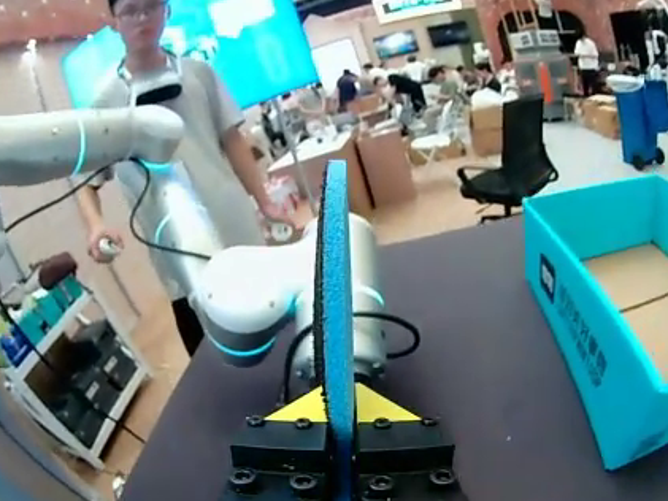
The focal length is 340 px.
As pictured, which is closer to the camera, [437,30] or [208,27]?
[208,27]

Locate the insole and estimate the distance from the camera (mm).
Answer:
(334, 317), 94 mm

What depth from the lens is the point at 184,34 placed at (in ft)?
3.408

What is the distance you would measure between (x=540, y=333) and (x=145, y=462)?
2.081 ft

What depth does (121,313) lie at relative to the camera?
8.257 feet

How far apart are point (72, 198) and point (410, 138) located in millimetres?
3444

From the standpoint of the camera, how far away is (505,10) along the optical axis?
14.284 feet

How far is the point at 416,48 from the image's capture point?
17.667 ft

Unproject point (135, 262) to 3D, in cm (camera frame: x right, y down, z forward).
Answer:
(-189.7, 9.7, 280.1)

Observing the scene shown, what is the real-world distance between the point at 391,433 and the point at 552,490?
11.85 inches

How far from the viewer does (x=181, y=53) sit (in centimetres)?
107.3

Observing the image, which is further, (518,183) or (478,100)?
(478,100)

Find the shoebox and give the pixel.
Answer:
(656,349)

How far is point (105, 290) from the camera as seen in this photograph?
2.413m

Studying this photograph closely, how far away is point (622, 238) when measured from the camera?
43.4cm

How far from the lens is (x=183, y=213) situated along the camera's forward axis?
1.574ft

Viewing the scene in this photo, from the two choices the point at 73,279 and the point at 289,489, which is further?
the point at 73,279

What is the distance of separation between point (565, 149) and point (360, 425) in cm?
399.6

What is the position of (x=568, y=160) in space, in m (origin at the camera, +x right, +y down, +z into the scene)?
(2.332, -0.925, 2.662)
